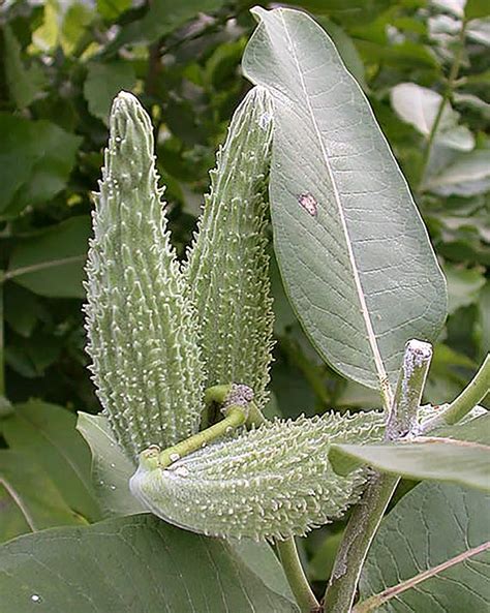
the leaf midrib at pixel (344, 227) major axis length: 4 inches
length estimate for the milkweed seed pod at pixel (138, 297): 3 inches
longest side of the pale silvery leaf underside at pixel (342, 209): 5 inches
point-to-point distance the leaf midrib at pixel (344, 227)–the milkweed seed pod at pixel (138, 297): 3 inches
